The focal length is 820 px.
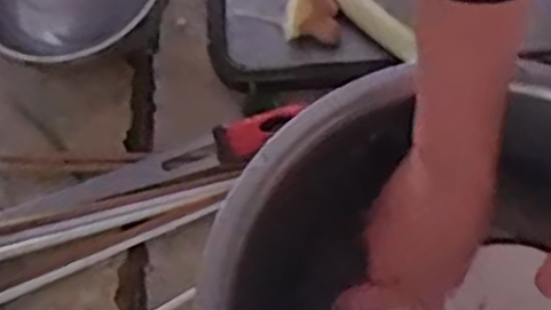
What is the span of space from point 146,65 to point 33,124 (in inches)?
3.71

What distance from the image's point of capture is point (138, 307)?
1.919 feet

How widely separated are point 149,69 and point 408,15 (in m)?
0.21

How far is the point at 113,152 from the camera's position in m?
0.64

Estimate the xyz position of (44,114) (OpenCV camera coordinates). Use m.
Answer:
(-0.173, -0.029, 0.659)

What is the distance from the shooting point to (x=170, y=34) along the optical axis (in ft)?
2.20

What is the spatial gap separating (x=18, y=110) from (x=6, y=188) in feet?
0.23

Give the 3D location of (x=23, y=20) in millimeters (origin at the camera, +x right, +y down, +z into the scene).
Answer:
(-178, -96, 633)

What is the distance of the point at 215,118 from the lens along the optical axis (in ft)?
2.12

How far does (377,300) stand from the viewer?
50.6 cm

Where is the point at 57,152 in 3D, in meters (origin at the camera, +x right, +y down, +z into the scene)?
(-0.155, 0.000, 0.625)

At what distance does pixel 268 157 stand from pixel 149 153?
0.14m

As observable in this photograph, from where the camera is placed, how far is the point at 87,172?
618mm

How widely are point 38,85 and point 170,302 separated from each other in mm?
211

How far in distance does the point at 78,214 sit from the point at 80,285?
0.05 meters

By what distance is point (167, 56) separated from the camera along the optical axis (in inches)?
26.25

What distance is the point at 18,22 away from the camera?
629 mm

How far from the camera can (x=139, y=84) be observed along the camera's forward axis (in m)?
0.66
